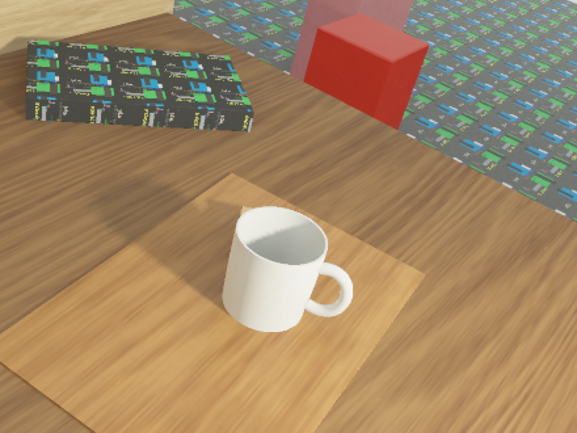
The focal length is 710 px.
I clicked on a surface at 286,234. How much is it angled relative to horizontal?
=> approximately 89°
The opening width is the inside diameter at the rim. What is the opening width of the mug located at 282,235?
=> approximately 7.2 cm
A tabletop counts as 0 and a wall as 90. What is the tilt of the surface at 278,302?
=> approximately 88°
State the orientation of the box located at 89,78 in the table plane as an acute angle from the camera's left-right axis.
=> approximately 16°
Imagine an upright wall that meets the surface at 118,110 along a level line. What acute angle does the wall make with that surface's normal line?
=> approximately 89°
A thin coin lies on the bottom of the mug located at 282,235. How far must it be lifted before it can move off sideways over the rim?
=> approximately 6.8 cm
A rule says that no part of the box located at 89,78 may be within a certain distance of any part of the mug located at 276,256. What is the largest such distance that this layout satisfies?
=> approximately 25.3 cm
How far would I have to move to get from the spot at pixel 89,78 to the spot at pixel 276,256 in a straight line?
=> approximately 34.6 cm
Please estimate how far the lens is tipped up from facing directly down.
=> approximately 55°
